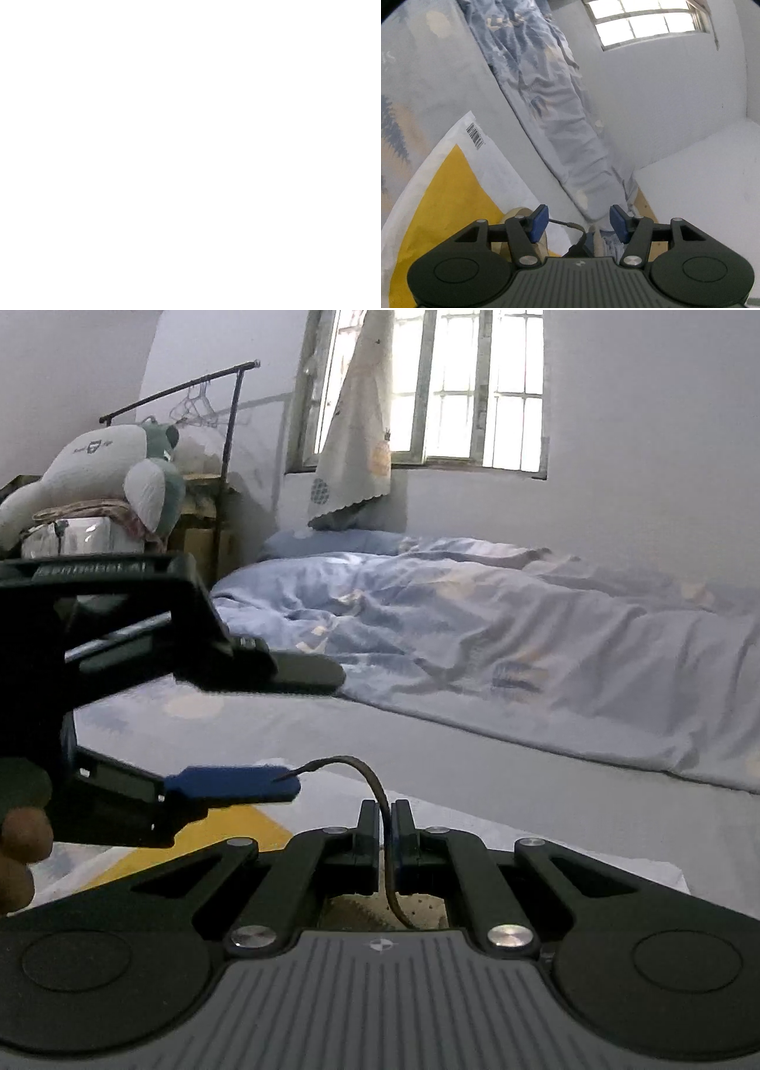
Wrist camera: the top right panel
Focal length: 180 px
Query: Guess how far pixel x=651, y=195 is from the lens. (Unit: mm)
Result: 1452mm
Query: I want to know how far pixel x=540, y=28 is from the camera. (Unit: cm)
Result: 59.7cm
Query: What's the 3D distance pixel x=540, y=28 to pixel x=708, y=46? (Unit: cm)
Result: 157.9cm
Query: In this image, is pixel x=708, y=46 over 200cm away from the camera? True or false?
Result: false
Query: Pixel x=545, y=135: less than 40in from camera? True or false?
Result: true
